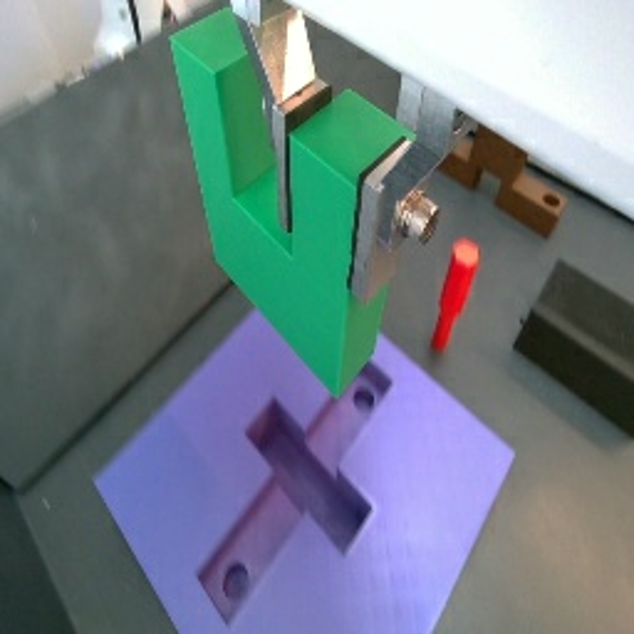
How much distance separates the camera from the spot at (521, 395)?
15.0 in
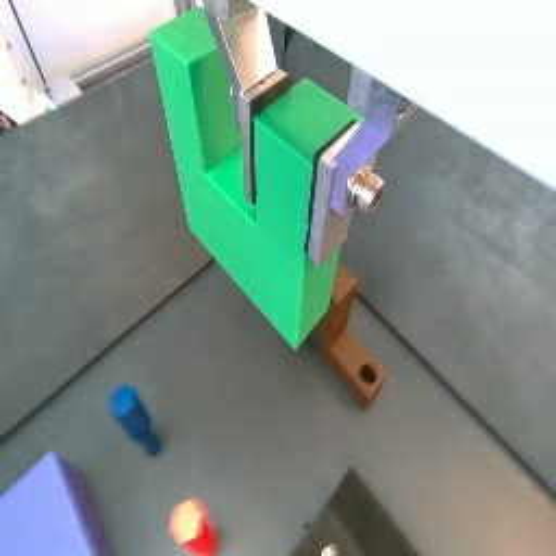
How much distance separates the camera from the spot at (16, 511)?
11.5 in
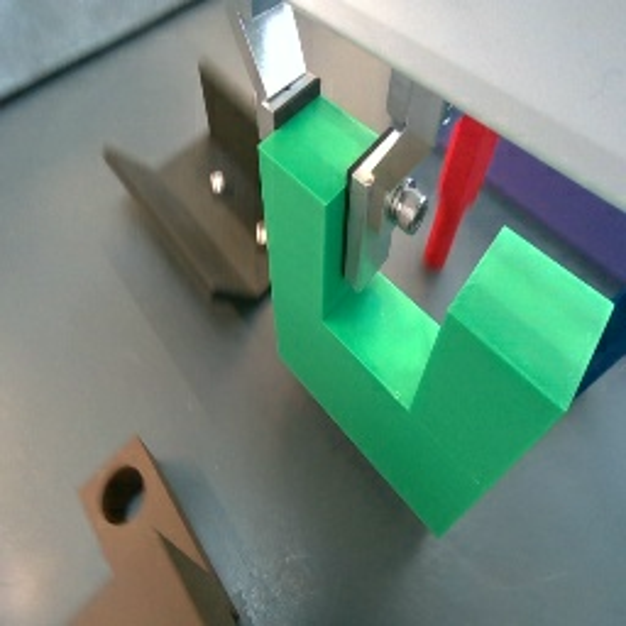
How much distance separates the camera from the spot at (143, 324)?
9.3 in
